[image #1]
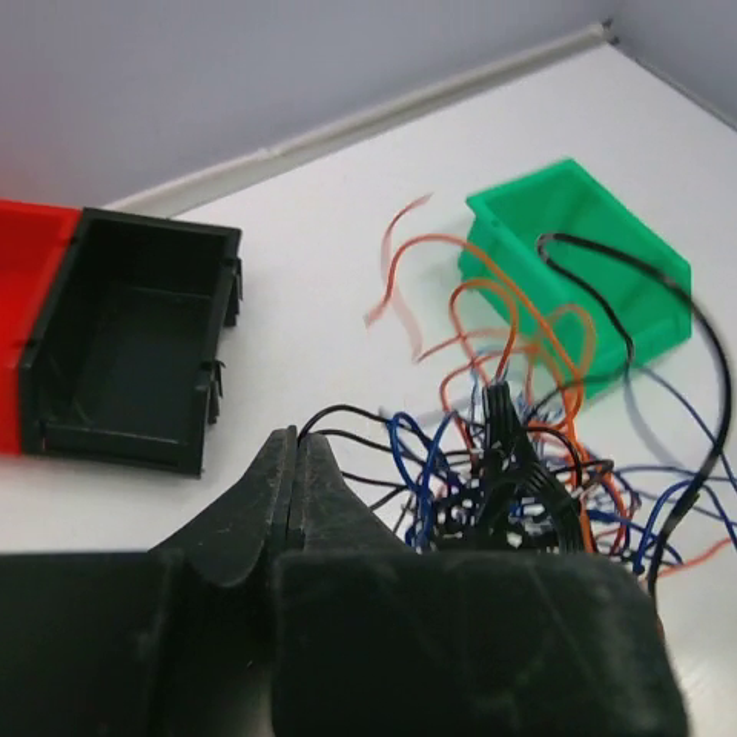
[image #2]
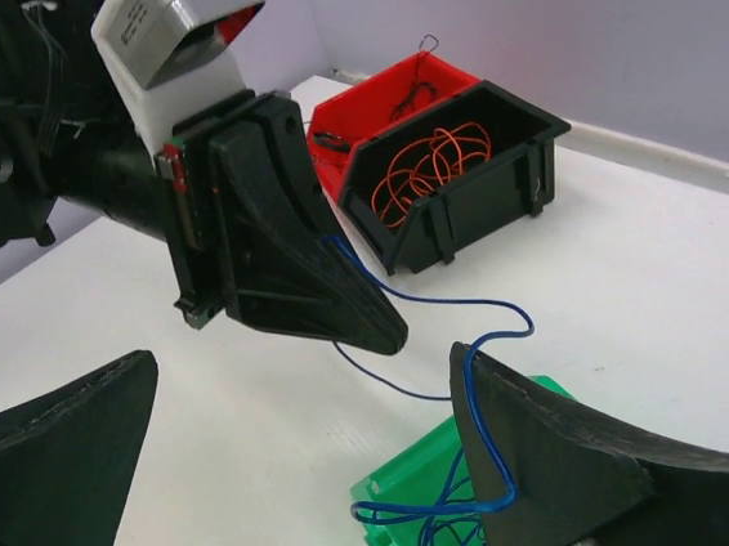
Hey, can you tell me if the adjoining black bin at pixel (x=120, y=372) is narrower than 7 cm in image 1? No
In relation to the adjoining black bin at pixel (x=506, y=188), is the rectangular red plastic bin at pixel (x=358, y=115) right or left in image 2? Left
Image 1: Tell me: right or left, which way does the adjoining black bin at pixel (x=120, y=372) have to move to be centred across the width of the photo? Right
